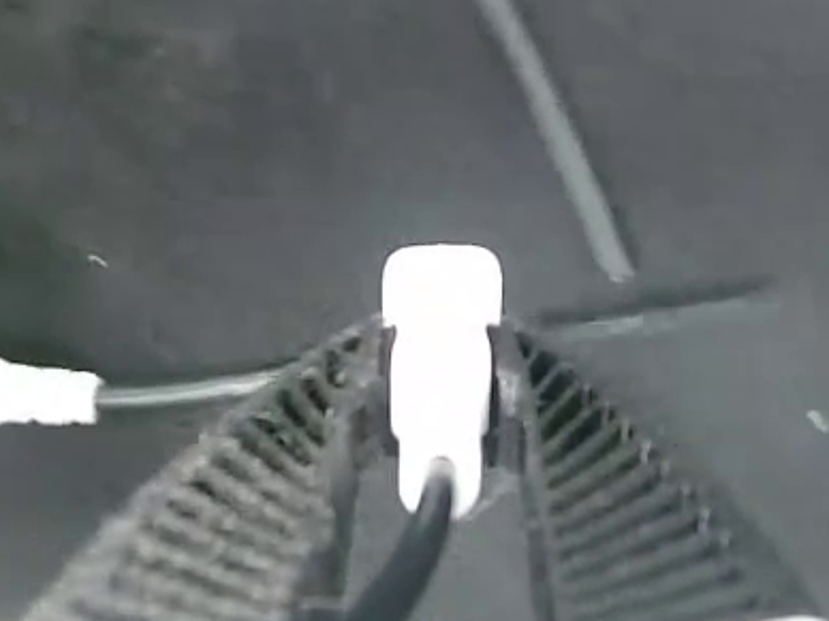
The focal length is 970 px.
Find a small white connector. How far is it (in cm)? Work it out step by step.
Position in the image: (445, 316)
Opposite edges: (431, 471), (445, 245)
Size in the image = sqrt((445 - 431)^2 + (471 - 245)^2) = 226 px
Physical size ≈ 3.0 cm
Distance = focal length * physical size / size in the image = 970 * 3.0 / 226 = 12.9 cm
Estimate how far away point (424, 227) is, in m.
0.179
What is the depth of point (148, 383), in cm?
18.8
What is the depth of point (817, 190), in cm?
17.6
